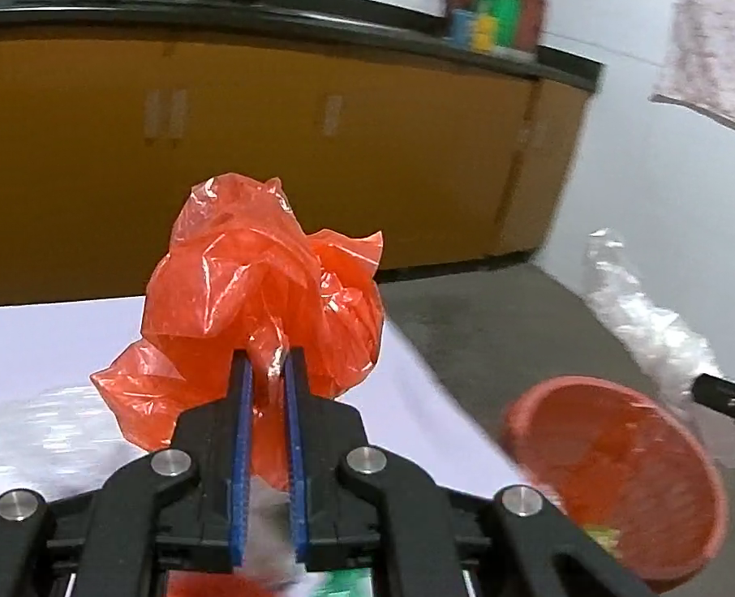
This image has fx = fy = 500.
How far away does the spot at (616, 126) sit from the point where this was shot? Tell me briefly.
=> Seen from the camera, the spot at (616, 126) lies at a depth of 1607 mm.
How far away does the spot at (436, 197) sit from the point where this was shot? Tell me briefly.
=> Seen from the camera, the spot at (436, 197) lies at a depth of 1498 mm.
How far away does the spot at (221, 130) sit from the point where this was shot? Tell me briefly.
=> Seen from the camera, the spot at (221, 130) lies at a depth of 1030 mm.
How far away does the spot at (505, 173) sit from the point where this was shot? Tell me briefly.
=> Seen from the camera, the spot at (505, 173) lies at a depth of 1611 mm.
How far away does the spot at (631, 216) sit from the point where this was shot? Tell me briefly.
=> Seen from the camera, the spot at (631, 216) lies at a depth of 1628 mm.
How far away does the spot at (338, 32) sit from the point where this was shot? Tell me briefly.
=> Seen from the camera, the spot at (338, 32) lies at a depth of 1027 mm.
